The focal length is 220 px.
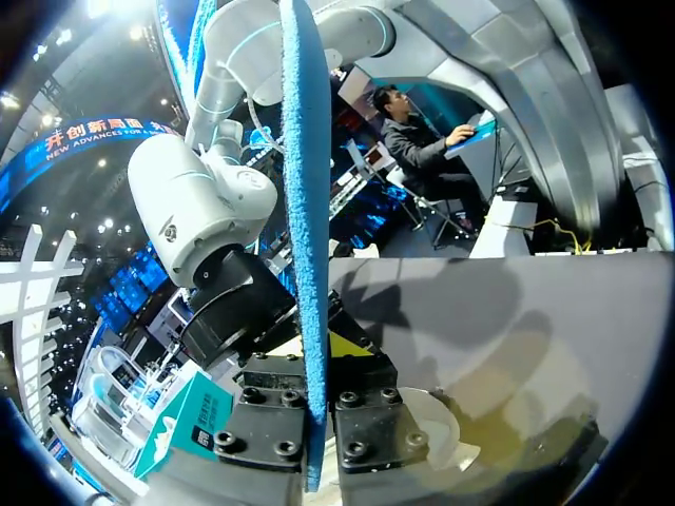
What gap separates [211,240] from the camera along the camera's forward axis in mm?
173

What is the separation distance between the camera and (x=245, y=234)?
20.8 cm

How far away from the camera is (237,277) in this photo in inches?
6.38

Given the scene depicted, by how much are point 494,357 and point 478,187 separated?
3.951 feet

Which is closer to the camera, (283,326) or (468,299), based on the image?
(283,326)

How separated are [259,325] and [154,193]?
6.61 inches

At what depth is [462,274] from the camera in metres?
0.30

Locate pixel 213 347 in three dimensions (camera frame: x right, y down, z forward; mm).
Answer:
(-67, 55, 109)

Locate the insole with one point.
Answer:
(306, 211)

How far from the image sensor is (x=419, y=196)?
151.0cm

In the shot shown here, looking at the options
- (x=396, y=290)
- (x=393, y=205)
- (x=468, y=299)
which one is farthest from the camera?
(x=393, y=205)

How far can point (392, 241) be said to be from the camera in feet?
8.30

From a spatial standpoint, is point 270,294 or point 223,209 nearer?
point 270,294

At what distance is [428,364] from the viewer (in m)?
0.23

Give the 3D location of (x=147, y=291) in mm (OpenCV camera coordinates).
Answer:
(-4758, 1020, 4311)

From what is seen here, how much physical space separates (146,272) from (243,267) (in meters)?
6.32

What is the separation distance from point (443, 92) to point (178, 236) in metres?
2.17

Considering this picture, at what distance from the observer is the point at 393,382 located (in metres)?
0.07
